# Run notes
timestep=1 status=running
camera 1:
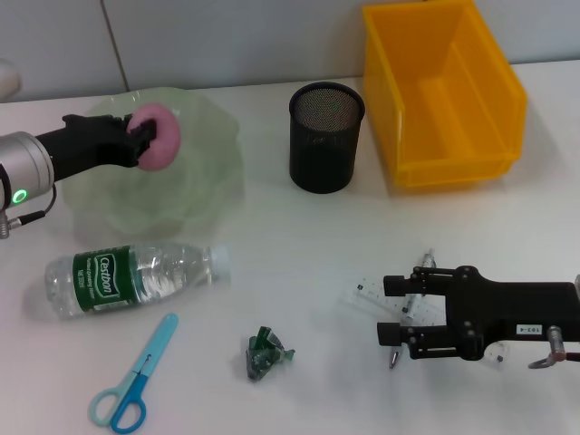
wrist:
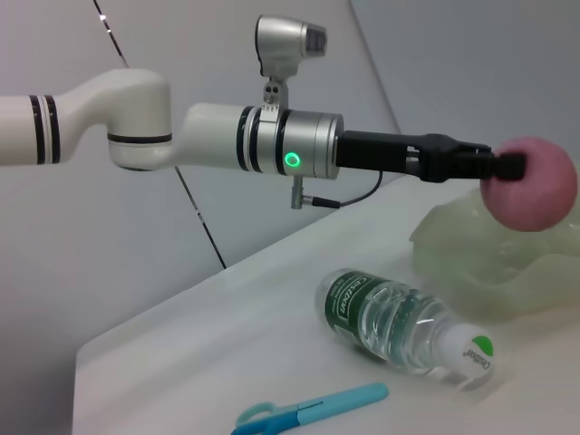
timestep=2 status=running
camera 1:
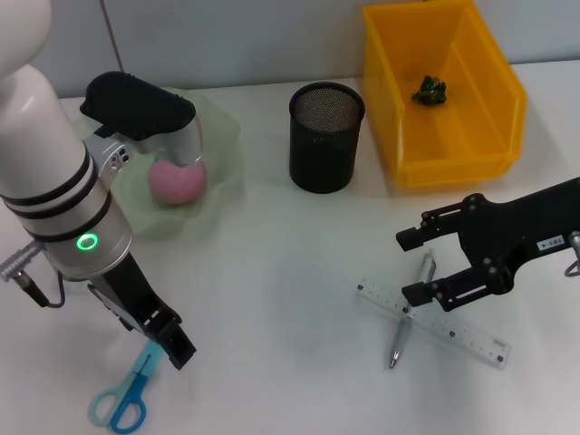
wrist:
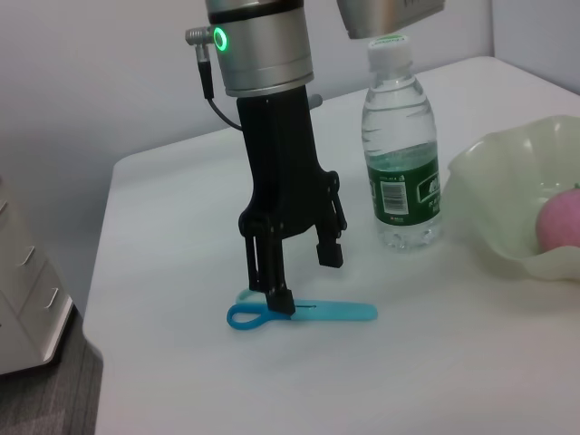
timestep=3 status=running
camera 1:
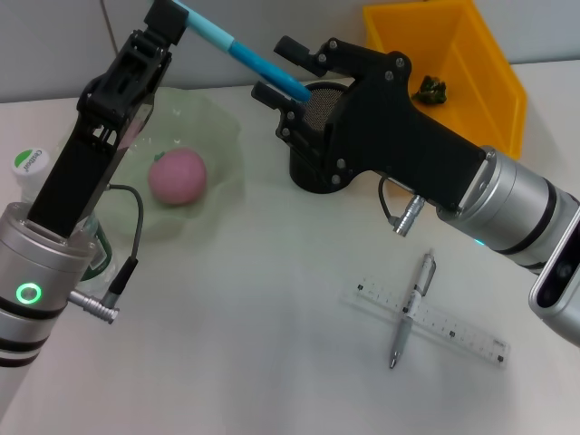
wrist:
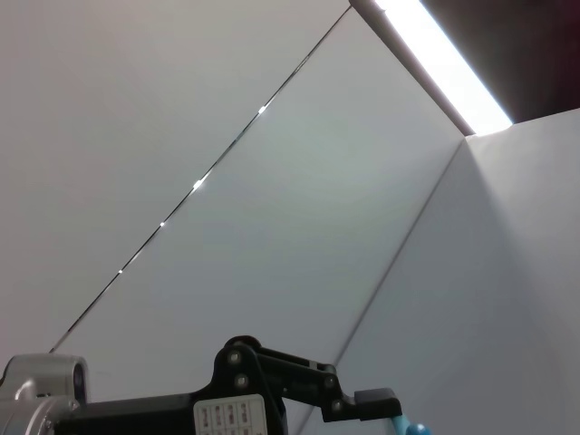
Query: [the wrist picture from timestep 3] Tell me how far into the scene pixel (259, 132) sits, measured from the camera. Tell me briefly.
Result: Estimated at 88.2 cm.
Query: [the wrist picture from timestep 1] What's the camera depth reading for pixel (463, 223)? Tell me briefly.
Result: Somewhere near 53.3 cm.
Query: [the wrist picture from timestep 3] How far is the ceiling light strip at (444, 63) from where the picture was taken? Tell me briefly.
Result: Depth: 259.8 cm.
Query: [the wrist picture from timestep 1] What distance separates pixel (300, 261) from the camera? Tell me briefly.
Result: Roughly 74.5 cm.
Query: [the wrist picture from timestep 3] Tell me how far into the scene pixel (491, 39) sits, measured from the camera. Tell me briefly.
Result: Approximately 260.1 cm.
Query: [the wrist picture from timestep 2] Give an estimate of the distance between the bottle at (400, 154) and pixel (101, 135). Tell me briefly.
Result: Straight line: 52.3 cm.
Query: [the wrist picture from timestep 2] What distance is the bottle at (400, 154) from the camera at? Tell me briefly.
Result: Close to 43.7 cm.
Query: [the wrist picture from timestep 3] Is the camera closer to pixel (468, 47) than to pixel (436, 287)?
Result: no
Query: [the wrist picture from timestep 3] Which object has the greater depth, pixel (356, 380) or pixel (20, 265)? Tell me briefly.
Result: Pixel (356, 380) is further.
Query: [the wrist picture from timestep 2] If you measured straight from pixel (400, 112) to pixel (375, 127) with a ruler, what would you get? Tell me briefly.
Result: Approximately 2.3 cm.
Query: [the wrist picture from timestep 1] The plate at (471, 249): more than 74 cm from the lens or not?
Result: no
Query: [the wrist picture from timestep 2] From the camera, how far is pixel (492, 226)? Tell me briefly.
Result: Roughly 46.9 cm from the viewpoint.
